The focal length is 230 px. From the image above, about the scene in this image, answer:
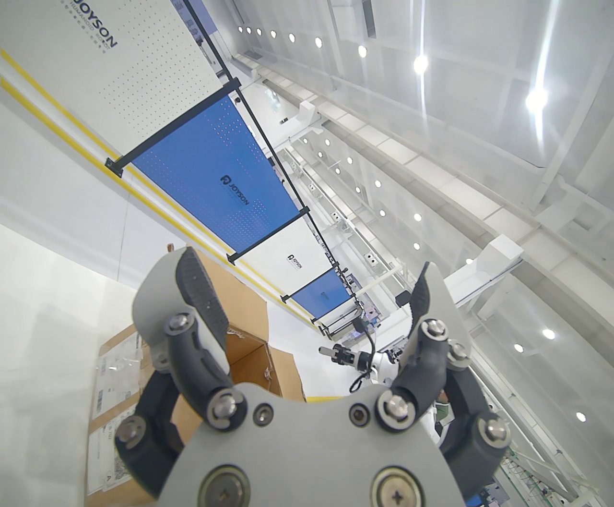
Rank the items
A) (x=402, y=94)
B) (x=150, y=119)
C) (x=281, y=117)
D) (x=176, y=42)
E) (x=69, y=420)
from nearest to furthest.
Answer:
(x=69, y=420)
(x=176, y=42)
(x=150, y=119)
(x=402, y=94)
(x=281, y=117)

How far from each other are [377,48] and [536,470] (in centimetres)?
1055.6

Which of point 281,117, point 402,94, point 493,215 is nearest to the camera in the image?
point 493,215

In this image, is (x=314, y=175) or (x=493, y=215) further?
(x=314, y=175)

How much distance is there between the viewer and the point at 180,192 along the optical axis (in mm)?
2093

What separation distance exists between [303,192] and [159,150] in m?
5.772

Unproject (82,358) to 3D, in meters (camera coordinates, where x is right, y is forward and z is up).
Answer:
(-0.364, 0.337, -0.166)

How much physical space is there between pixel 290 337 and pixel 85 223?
2.706 m

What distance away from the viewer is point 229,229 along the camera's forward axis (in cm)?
258.5

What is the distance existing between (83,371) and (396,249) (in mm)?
7501

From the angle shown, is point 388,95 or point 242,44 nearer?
point 388,95

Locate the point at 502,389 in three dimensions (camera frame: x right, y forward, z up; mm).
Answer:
(5134, 5778, -3648)

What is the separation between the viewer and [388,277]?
23.225ft

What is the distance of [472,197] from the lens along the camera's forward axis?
439.1 cm

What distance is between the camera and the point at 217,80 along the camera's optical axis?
5.438 ft

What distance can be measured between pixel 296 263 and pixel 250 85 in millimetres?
7469

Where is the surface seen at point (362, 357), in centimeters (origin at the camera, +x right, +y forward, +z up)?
(14.3, 63.5, -28.9)

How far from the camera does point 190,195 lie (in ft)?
7.065

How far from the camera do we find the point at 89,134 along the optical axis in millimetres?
1574

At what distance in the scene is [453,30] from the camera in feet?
10.298

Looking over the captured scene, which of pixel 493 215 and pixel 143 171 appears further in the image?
pixel 493 215

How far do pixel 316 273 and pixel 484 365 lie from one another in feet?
19.248

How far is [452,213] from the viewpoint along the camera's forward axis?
524.6cm
